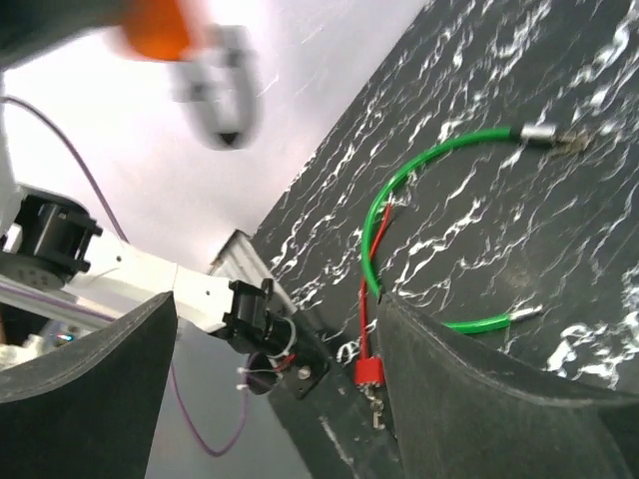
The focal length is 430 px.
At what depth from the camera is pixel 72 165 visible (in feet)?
2.319

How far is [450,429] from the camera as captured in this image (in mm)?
86

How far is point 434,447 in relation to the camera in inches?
3.72

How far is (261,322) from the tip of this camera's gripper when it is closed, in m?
0.449

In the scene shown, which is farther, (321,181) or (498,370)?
(321,181)

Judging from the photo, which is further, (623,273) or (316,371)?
(316,371)

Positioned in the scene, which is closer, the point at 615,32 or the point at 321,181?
the point at 615,32

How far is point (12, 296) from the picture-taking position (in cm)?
70.1

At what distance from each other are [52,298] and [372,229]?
591 mm

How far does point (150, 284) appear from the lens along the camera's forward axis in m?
0.499

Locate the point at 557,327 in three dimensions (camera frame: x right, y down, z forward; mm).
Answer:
(233, 87, 444)

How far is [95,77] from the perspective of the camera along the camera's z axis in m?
0.664

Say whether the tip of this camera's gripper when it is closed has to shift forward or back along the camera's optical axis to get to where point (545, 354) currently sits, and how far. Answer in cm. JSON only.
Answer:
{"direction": "forward", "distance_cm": 29.1}

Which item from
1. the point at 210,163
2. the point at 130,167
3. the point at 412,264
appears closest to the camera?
the point at 412,264

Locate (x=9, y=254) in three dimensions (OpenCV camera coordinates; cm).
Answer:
(-31.1, 1.5, 40.6)

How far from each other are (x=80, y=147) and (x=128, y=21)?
2.247 feet

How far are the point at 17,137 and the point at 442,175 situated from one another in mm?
661

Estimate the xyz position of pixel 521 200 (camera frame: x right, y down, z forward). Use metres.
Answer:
(0.237, -0.046, 0.531)

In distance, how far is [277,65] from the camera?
2.601ft

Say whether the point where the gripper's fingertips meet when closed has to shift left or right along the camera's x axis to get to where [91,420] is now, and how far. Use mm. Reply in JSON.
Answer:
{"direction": "left", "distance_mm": 28}

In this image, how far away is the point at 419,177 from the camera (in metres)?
0.653

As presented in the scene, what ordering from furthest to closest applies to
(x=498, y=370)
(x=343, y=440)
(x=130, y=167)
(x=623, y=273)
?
1. (x=130, y=167)
2. (x=343, y=440)
3. (x=623, y=273)
4. (x=498, y=370)

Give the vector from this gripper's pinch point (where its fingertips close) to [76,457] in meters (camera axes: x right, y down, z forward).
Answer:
(-0.027, 0.018, -0.077)

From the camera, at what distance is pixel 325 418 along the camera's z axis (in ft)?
1.865

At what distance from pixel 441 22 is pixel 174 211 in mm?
600

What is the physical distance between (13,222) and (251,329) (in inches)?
12.07

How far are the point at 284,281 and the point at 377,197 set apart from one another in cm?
21.9
